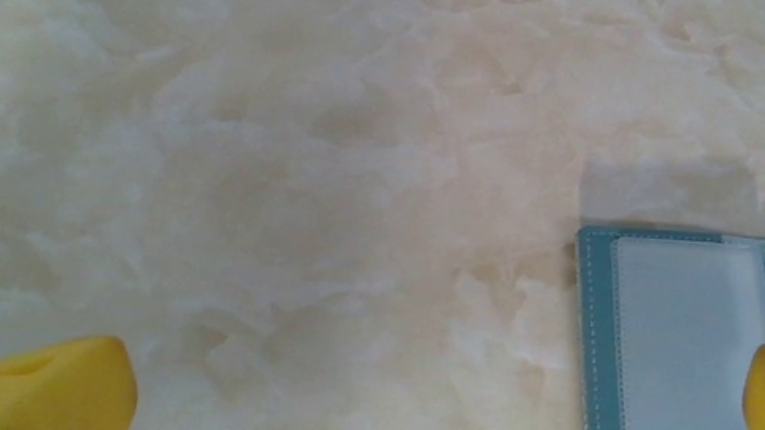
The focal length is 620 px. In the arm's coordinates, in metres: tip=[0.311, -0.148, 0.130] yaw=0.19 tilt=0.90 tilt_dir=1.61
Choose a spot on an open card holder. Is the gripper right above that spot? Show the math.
Open card holder: at (680, 347)
Where the gripper would land: (368, 402)
Error right in the picture: about 0.107 m
Error up in the picture: about 0.019 m
Picture right, in the arm's axes = (cos(yaw), sin(yaw)) = (cos(0.19), sin(0.19)) = (0.982, 0.189)
Picture up, in the arm's axes = (-sin(yaw), cos(yaw)) = (-0.189, 0.982)
Move = error right * picture right + error up * picture up = 0.107 * (0.982, 0.189) + 0.019 * (-0.189, 0.982) = (0.101, 0.039) m
New position = tip + move = (0.311, -0.148) + (0.101, 0.039) = (0.412, -0.109) m
Length of the move = sqrt(0.101^2 + 0.039^2) = 0.108 m
Lined up (within 0.02 m)? 0.108 >= 0.02, so no
